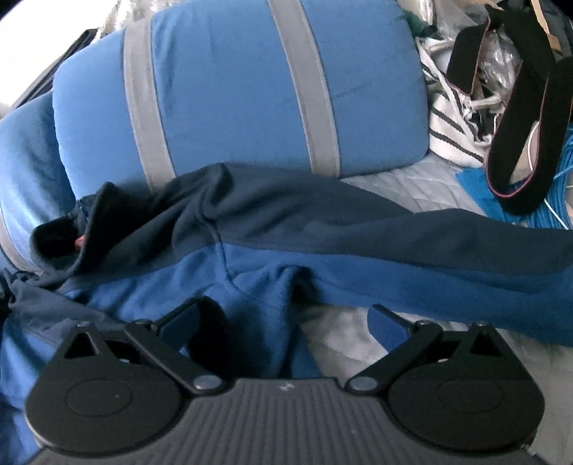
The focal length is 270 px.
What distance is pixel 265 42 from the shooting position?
262 millimetres

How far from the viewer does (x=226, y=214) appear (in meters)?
0.276

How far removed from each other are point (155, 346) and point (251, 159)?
11.19 inches

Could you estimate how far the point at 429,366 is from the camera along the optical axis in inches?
2.37

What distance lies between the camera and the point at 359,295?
19.0 cm

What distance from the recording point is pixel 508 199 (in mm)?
234

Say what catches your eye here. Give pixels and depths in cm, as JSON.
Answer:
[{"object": "fleece jacket", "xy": [322, 229], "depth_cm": 23.8}, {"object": "blue pillow", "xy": [229, 89], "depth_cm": 28.2}]

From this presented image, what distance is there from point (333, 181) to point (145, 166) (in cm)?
24.3

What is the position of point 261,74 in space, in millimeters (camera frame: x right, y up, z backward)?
(-30, 206, -278)

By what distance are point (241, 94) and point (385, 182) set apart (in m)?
0.221

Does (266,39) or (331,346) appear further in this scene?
(266,39)

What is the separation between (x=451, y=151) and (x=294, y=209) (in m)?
0.261

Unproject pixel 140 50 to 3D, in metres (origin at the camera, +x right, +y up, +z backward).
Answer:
(-0.194, 0.259, -0.248)

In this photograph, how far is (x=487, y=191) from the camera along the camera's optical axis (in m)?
0.274

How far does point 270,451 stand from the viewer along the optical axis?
1.48 inches

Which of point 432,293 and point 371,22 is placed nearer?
point 432,293

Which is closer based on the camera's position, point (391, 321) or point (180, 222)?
point (391, 321)

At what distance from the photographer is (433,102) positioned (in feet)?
1.053
